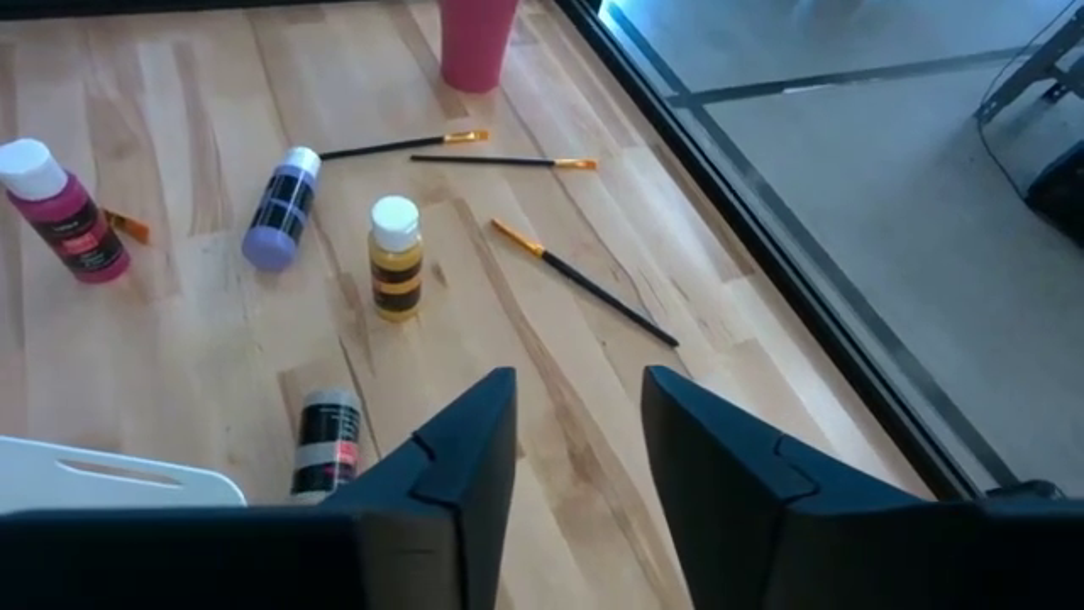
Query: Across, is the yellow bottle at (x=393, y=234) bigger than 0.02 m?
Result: Yes
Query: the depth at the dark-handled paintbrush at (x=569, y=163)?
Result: 51.5 cm
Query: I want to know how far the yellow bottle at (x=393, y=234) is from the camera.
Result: 32.1 cm
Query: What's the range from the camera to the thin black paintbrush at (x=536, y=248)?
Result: 44.9 cm
